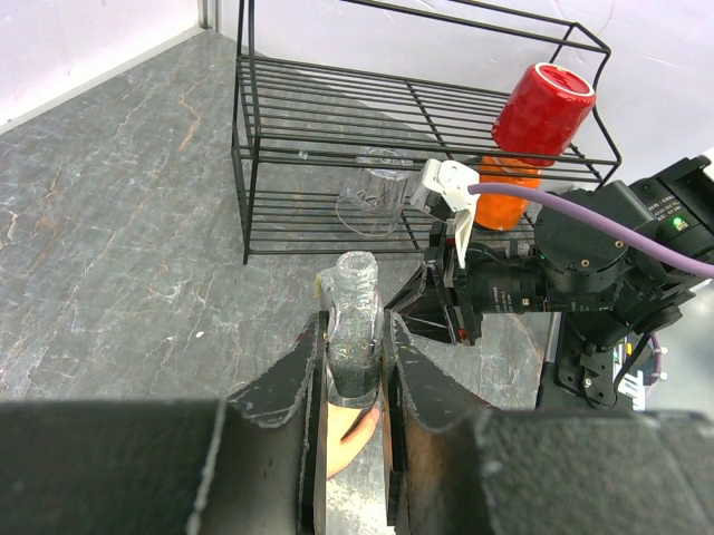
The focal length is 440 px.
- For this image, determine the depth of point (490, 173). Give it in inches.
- About 20.6 in from the camera.
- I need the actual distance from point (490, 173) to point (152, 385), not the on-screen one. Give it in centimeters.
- Around 42.8 cm.
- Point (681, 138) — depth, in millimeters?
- About 641 mm.
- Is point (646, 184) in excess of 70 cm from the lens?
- nope
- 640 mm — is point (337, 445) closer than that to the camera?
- yep
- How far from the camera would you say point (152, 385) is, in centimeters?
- Close to 39.4 cm.
